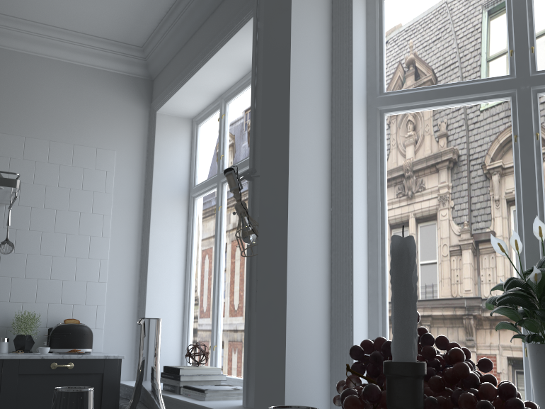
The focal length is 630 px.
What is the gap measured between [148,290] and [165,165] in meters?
0.97

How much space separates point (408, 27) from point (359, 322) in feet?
4.65

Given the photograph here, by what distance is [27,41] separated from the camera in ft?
15.1

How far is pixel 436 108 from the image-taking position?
286cm

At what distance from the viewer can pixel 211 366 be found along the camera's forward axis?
12.5 feet

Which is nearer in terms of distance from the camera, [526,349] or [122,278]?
[526,349]

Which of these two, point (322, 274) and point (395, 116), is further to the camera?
point (395, 116)

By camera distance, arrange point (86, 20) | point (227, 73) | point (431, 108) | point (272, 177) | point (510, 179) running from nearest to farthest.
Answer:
point (272, 177)
point (510, 179)
point (431, 108)
point (227, 73)
point (86, 20)

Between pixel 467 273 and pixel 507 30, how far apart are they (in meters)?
1.09

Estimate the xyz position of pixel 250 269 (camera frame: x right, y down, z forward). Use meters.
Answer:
(-0.11, 0.32, 3.07)

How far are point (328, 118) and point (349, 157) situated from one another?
19cm

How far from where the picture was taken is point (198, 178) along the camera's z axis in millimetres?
4919

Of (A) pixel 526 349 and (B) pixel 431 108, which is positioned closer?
(A) pixel 526 349

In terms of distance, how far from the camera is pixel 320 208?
8.52 feet

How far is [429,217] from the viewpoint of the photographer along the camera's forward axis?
279 cm

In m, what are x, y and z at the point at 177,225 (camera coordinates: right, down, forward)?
(-0.73, 0.16, 4.85)

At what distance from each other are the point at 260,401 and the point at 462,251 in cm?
109

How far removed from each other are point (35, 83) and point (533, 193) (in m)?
3.57

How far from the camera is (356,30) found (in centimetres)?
289

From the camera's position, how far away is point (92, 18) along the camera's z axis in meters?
4.49

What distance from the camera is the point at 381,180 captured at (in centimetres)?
289

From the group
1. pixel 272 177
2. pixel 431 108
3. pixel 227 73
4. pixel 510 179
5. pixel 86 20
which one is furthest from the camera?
pixel 86 20

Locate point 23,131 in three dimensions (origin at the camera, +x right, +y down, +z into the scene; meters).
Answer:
(-1.77, -0.52, 4.53)
